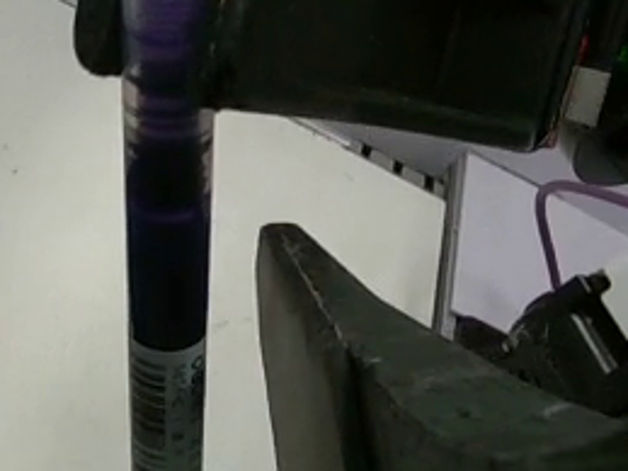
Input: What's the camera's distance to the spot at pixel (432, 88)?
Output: ~0.145 m.
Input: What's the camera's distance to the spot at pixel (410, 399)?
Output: ~0.083 m.
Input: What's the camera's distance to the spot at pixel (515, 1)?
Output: ~0.146 m.
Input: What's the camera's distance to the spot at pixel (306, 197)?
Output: ~0.717 m.
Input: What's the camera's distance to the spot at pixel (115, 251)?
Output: ~0.593 m.
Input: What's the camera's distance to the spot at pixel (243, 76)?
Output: ~0.098 m.
